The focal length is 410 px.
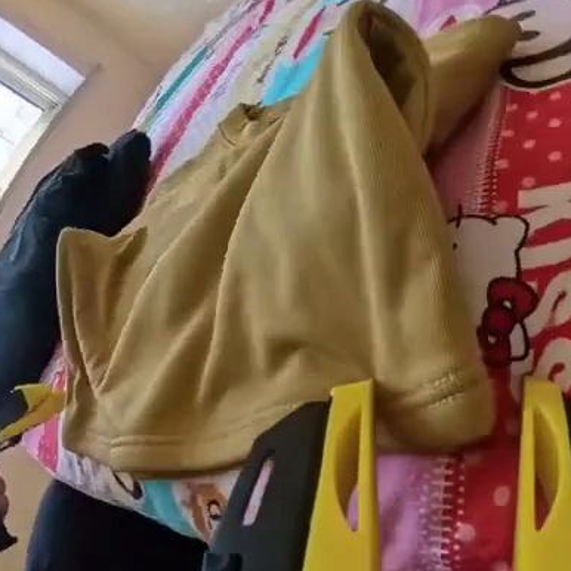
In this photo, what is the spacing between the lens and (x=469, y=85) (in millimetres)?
242

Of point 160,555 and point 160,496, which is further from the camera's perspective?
point 160,555

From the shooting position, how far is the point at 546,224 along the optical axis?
166 millimetres

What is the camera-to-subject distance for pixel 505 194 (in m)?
0.193

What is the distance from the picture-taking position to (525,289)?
15.6 cm

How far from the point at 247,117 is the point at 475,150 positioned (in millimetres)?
335

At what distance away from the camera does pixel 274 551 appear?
0.068 meters

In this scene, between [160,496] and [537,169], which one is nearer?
[537,169]

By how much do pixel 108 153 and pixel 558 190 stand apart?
83.1 cm

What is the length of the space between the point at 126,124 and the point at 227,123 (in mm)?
1546

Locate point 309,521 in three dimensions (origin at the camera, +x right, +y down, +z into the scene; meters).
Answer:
(0.002, 0.045, 0.073)

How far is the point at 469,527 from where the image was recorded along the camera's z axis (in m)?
0.128

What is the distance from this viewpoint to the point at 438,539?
0.444ft

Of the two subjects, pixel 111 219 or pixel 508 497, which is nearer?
pixel 508 497

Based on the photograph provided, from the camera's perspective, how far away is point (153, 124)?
1121 mm

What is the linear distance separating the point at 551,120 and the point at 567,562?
240mm

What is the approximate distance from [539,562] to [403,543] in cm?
11.3

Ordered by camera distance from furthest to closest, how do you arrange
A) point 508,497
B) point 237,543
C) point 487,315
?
point 487,315 → point 508,497 → point 237,543

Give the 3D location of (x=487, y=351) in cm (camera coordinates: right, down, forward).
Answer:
(8.1, 2.5, 15.3)

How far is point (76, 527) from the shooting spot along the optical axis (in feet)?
1.612

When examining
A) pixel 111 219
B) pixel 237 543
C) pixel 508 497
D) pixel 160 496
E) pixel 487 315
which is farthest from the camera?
pixel 111 219

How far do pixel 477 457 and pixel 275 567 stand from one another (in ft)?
0.342

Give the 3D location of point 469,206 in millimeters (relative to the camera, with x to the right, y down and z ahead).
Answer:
(92, -45, 205)
